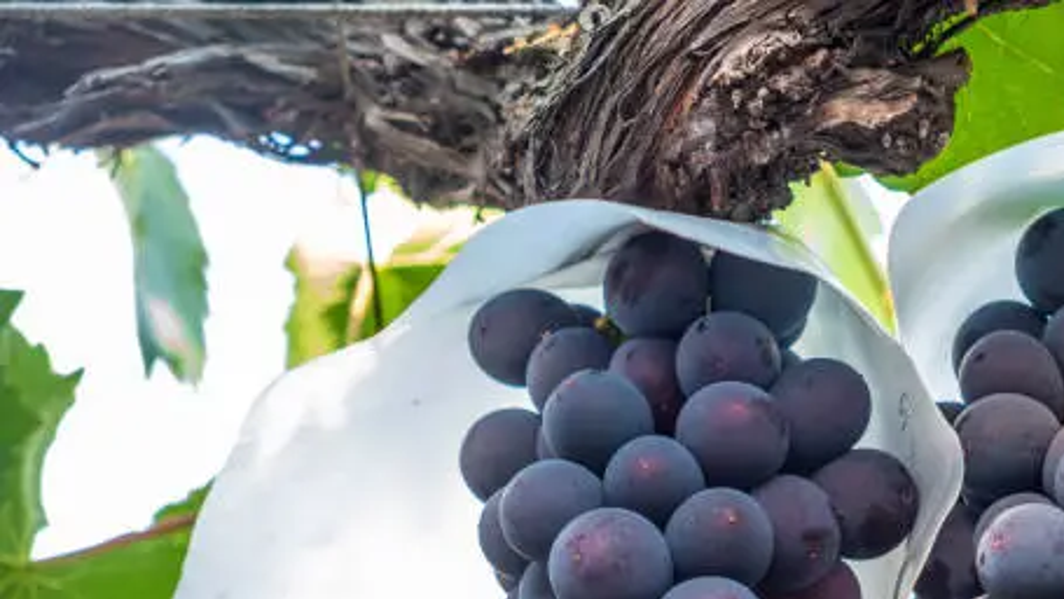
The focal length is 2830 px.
the white paper bag at <405, 427> camera depth (cm)	67.0
